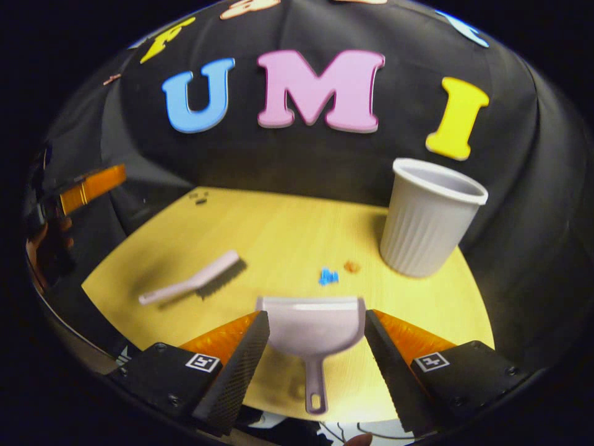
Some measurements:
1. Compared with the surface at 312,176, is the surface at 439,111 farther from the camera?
no
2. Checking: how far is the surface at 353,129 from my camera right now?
0.486 m
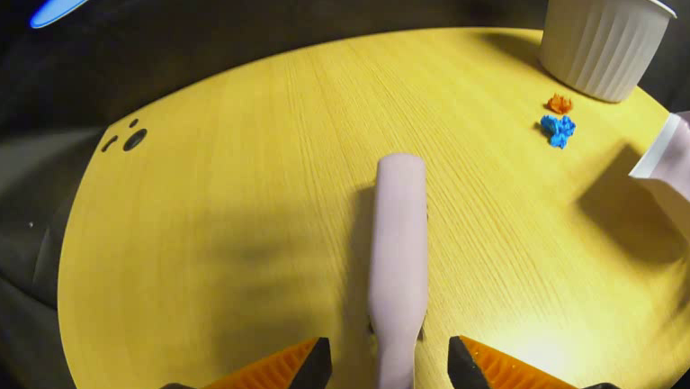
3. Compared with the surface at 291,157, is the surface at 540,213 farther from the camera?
no
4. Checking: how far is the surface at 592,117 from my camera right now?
0.278 m
